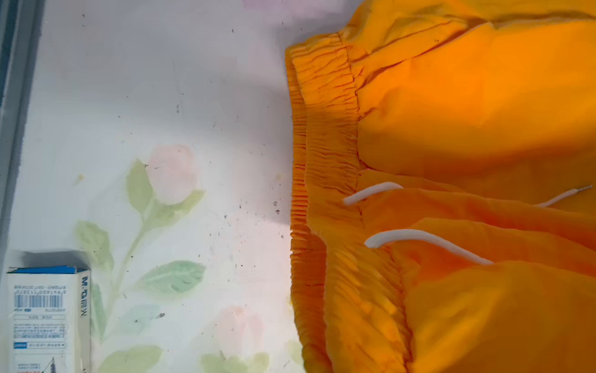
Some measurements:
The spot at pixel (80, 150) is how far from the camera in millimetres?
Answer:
272
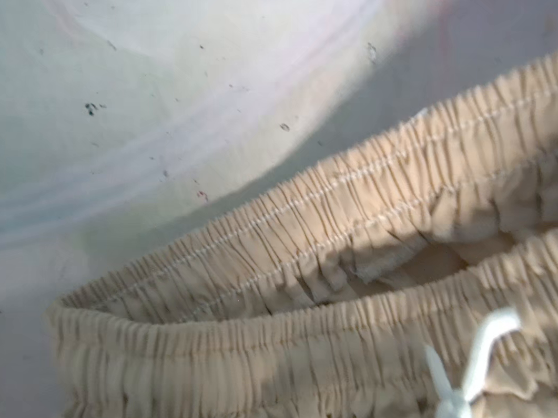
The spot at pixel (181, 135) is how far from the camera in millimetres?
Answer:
147
